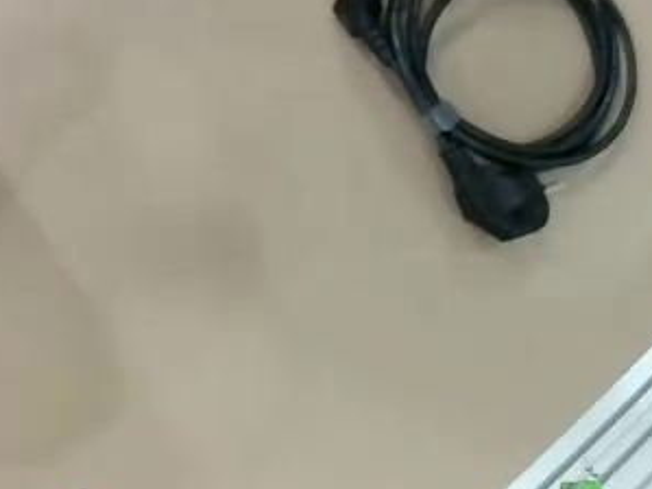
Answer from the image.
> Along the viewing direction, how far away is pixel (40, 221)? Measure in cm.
About 39.7 cm.
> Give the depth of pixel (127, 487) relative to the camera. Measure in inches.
About 15.1 in.
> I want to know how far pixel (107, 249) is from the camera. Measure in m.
About 0.400 m.
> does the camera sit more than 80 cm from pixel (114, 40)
No.
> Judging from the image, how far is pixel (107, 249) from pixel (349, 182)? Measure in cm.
About 13.3 cm.
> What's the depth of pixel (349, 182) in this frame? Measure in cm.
About 42.3 cm.
